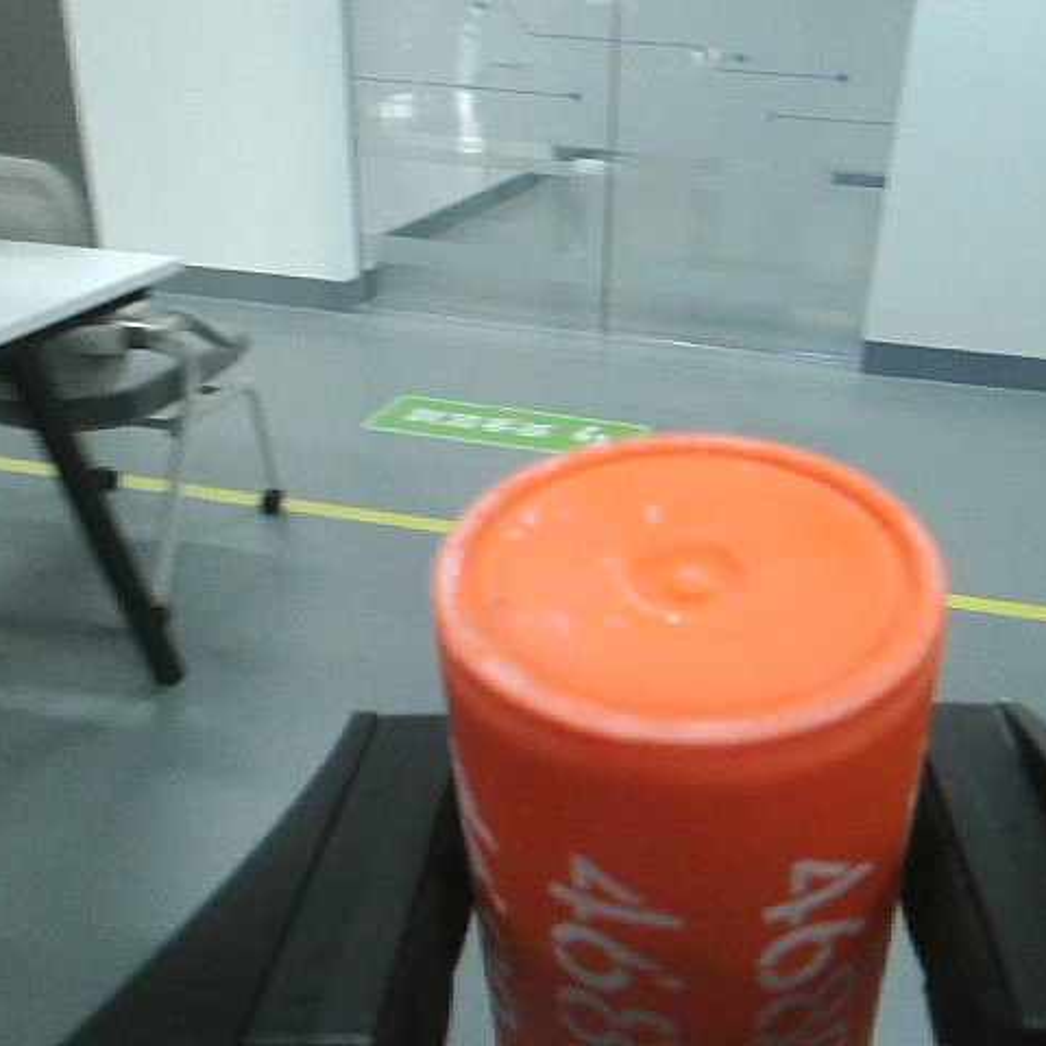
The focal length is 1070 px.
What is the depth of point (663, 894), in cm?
8.1
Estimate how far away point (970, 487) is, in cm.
274.0
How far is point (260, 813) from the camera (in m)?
1.566
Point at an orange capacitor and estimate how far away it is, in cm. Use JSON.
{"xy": [694, 657], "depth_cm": 8.2}
